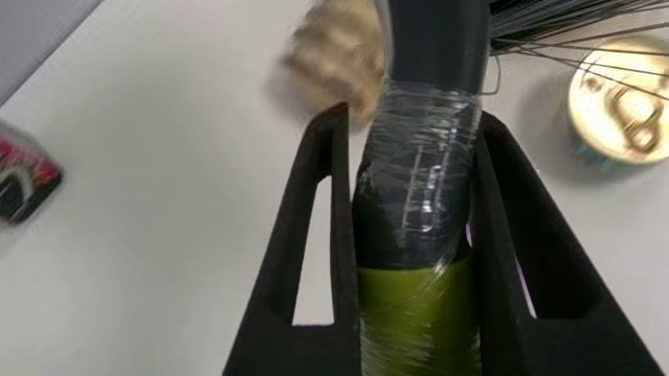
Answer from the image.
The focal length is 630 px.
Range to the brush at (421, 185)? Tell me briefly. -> Around 9.9 cm.
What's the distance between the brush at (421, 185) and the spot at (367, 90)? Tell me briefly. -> Roughly 23.2 cm in a straight line.
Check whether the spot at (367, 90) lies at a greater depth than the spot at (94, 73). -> No.
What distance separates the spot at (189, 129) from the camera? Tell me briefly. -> Estimated at 37.4 cm.
